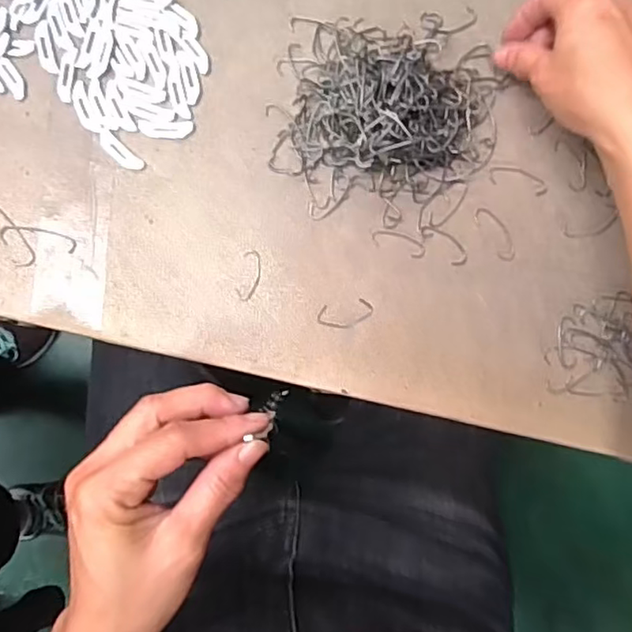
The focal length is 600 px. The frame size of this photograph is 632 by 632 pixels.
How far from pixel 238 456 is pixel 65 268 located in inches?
7.90

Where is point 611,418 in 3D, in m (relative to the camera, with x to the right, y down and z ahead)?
(0.192, 0.067, 0.389)

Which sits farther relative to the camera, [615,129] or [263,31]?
[263,31]

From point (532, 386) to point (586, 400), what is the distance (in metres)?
0.04

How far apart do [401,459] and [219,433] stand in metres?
0.25

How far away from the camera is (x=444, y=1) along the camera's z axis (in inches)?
15.82

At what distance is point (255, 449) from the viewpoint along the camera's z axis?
27.7 centimetres

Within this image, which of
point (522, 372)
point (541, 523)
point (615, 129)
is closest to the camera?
point (615, 129)

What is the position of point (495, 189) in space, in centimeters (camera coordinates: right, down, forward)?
(11.9, -8.4, 39.5)

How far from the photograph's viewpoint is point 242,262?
1.292ft

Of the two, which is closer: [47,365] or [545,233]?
[545,233]

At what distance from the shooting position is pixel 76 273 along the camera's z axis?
394 mm

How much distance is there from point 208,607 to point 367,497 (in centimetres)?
14.7

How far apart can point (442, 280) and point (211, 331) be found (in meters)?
0.16

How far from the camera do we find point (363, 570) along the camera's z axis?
1.382 feet

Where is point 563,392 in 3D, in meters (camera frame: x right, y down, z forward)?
(0.162, 0.050, 0.390)

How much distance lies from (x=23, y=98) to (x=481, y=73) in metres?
0.31

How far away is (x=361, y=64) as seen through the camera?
37.8 centimetres

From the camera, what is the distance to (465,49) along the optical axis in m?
0.40

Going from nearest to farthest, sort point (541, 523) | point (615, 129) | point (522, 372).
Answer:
point (615, 129) → point (522, 372) → point (541, 523)

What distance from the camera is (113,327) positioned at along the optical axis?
0.39 m

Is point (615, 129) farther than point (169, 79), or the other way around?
point (169, 79)

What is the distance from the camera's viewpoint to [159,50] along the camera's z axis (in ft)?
1.31
